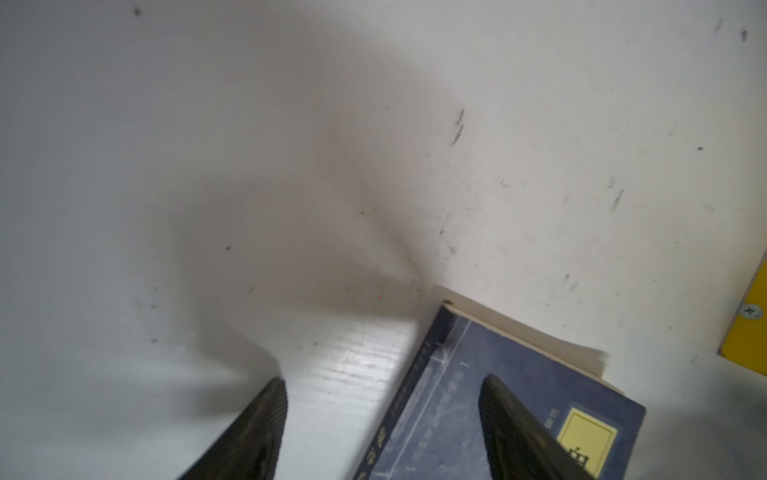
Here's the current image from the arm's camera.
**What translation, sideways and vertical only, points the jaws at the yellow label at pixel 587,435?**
right: 0.10 metres / down: 0.06 metres

